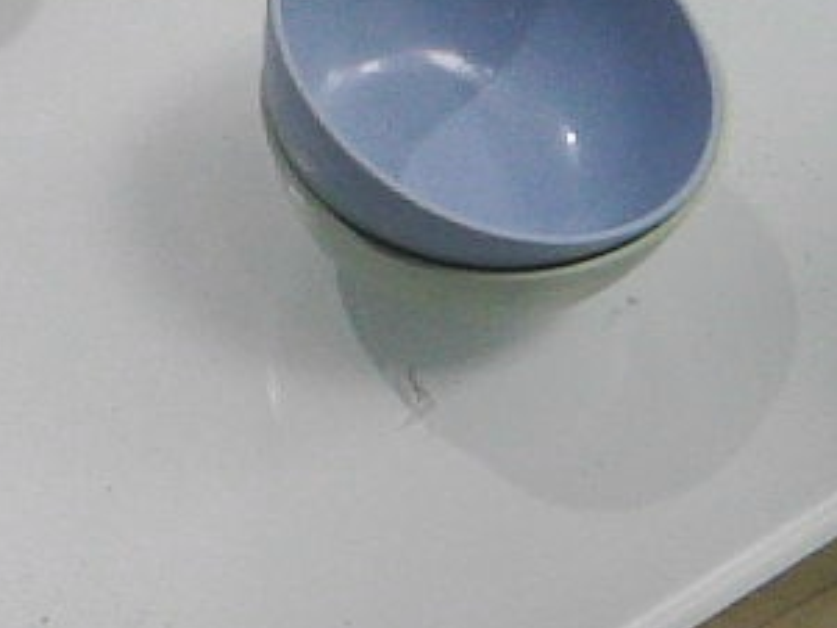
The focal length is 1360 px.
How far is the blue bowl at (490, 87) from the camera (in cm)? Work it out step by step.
True size ≈ 13.2 cm
Opposite edges: (265, 80), (716, 80)
Apparent size = 716 − 265 = 451 px
Distance from the camera = focal length × true size / apparent size = 1360 × 13.2 / 451 = 39.8 cm
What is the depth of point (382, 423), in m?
0.41
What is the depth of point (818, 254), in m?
0.43
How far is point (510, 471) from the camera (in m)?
0.40
